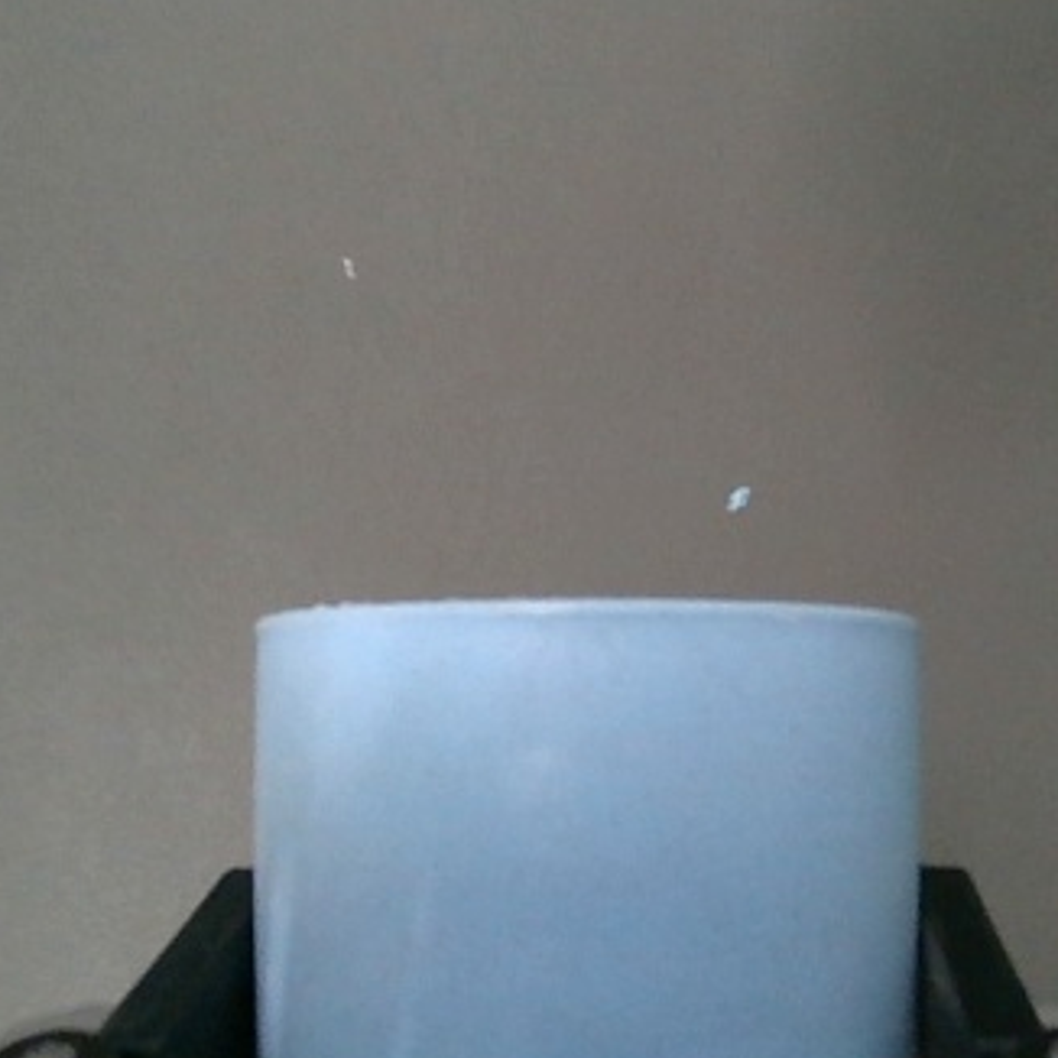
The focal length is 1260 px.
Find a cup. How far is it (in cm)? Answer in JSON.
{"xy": [592, 848], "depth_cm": 10.7}
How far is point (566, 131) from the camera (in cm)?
40.8
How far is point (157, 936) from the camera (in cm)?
43.5
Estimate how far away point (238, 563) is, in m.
0.420
